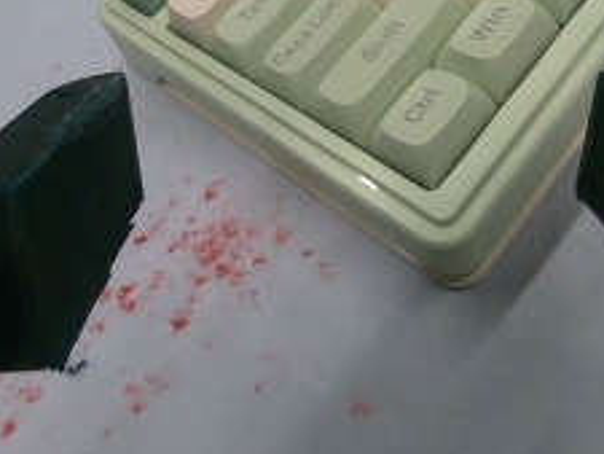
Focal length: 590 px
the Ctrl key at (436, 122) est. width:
0.017 meters
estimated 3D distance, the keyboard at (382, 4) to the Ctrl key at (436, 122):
0.041 meters
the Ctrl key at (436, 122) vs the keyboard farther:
the keyboard
